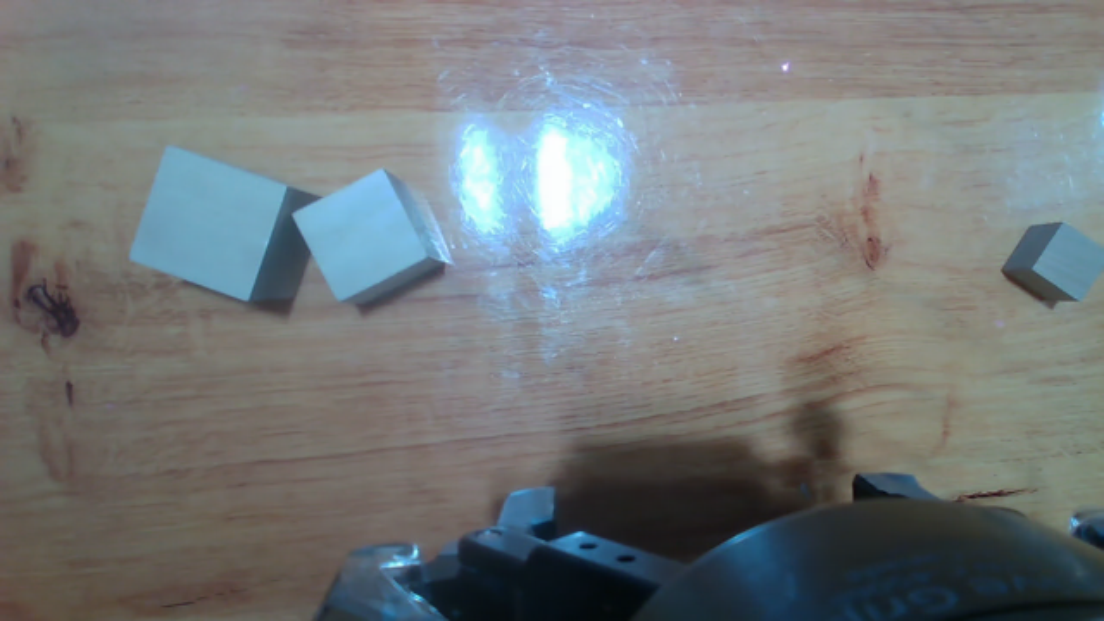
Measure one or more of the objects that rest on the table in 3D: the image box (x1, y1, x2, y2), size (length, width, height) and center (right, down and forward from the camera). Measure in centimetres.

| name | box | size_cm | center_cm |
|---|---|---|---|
| gray cube | [129, 147, 317, 302] | [6.9, 5.7, 6.0] | [-15.7, -4.0, 40.0] |
| gray cube | [293, 169, 448, 304] | [5.6, 5.4, 4.8] | [-8.8, -3.5, 40.4] |

